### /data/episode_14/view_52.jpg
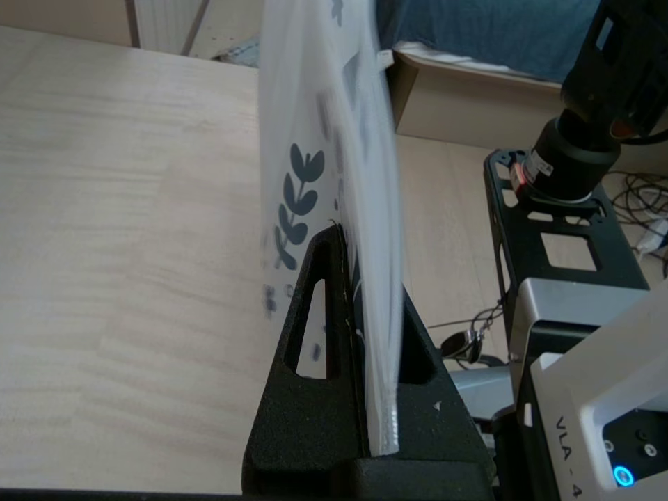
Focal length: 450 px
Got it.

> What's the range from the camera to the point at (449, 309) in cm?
I'd estimate 120.3cm.
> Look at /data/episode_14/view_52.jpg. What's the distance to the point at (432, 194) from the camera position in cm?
145.8cm or so.
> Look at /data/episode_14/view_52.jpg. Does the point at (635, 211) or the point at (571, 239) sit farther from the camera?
The point at (635, 211) sits farther back.
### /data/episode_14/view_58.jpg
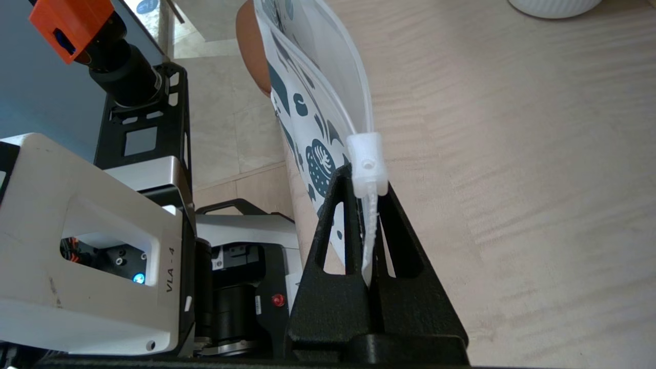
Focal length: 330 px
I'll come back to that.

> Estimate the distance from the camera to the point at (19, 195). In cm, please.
It's roughly 24.9cm from the lens.
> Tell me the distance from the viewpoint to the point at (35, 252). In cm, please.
Around 25.4cm.
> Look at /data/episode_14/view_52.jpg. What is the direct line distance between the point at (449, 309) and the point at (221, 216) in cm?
About 101.8cm apart.
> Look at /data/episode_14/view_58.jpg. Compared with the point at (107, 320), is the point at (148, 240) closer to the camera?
No.
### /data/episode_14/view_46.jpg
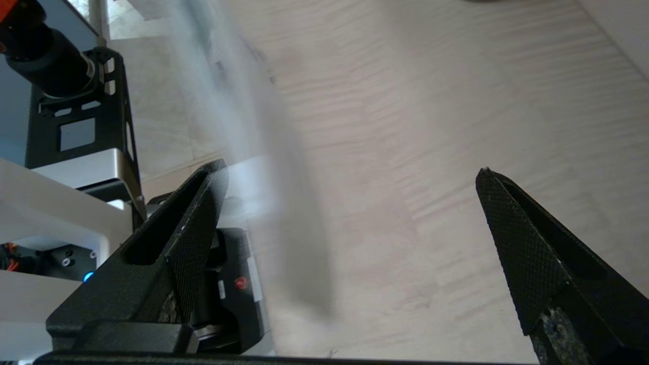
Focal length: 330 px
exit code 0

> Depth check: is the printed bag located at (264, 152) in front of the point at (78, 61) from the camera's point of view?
Yes.
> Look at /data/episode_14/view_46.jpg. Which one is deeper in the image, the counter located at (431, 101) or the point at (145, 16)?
The point at (145, 16).
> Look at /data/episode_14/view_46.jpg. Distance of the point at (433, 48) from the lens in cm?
I'd say 31.0cm.
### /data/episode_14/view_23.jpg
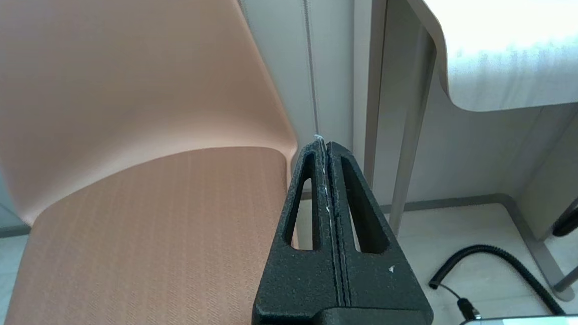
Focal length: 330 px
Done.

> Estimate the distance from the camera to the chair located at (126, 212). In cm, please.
That's 54.3cm.
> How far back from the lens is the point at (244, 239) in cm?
It's 48.6cm away.
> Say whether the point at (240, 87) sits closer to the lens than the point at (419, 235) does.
Yes.
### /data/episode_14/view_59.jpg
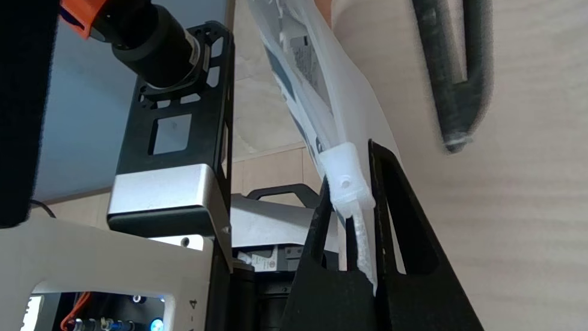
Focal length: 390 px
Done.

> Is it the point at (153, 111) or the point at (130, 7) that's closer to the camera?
Closer: the point at (130, 7)
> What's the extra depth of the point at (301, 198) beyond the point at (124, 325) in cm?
Roughly 40.6cm.
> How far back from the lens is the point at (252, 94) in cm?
140.0cm.
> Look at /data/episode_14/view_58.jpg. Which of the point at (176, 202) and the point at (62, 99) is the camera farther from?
It's the point at (62, 99).
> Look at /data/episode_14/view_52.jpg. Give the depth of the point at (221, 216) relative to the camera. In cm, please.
Approximately 26.9cm.
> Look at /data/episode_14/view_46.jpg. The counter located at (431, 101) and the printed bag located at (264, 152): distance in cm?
About 15.5cm apart.
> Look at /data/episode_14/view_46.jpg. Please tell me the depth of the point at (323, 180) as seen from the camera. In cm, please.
The point at (323, 180) sits about 27.1cm away.
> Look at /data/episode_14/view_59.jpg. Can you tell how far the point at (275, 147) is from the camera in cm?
Roughly 125.6cm.
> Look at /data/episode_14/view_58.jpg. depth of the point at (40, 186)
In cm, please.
It's 26.8cm away.
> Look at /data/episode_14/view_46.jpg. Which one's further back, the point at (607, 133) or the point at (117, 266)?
The point at (607, 133), by depth.
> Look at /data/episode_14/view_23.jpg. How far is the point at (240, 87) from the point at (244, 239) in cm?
They're about 26.2cm apart.
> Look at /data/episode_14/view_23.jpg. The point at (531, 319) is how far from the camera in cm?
Roughly 54.7cm from the viewpoint.
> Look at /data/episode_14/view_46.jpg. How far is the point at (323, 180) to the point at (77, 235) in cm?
Close to 31.8cm.
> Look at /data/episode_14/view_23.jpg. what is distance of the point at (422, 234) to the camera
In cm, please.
96.2cm or so.
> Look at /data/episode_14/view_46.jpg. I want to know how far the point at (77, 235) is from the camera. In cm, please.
Approximately 38.0cm.
